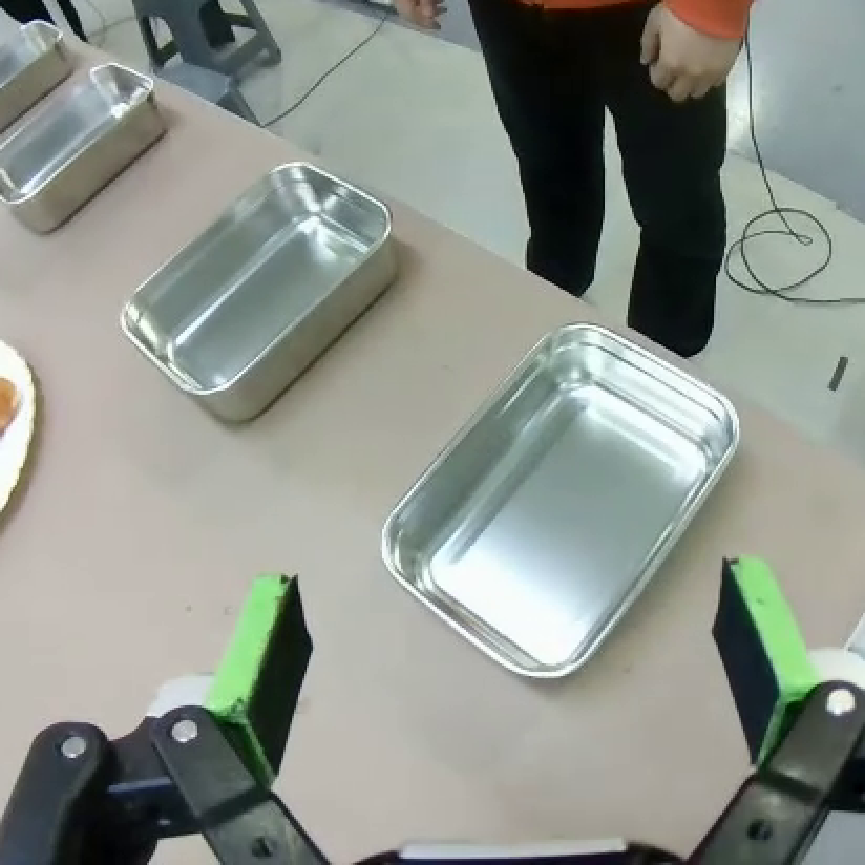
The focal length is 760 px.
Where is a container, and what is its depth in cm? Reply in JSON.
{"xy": [542, 519], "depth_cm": 43.5}
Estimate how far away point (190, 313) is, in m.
0.55
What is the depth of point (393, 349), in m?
0.51
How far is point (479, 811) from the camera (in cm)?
35.3
